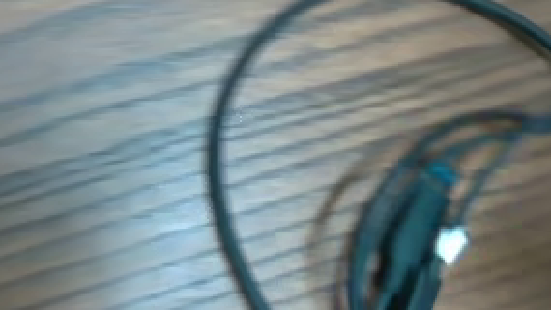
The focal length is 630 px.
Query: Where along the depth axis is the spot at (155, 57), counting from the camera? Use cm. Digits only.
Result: 18.7
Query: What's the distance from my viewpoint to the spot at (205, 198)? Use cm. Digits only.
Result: 18.4
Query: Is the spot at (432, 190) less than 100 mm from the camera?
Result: nope
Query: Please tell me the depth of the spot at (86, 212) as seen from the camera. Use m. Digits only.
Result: 0.173
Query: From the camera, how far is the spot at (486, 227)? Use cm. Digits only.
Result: 21.2
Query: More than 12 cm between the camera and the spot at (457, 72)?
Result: yep
